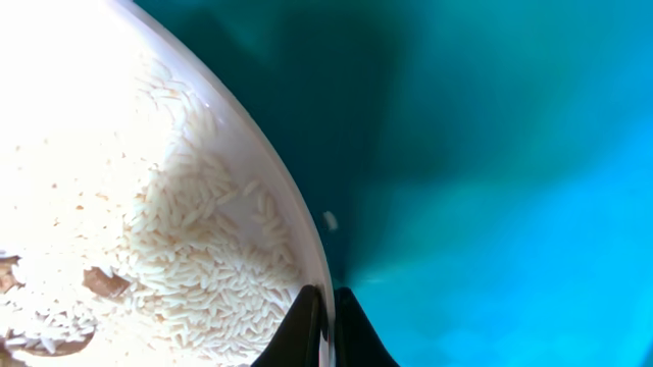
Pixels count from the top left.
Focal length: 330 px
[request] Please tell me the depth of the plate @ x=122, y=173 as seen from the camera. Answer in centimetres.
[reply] 8.0 cm.
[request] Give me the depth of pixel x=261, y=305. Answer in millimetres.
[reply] 93 mm.
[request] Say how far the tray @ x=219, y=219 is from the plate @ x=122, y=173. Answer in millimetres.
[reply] 25 mm.
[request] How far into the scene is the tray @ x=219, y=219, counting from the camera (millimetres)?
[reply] 85 mm.
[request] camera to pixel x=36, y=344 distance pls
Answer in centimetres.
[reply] 9.9 cm.
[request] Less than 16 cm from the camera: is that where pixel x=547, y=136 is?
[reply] Yes.
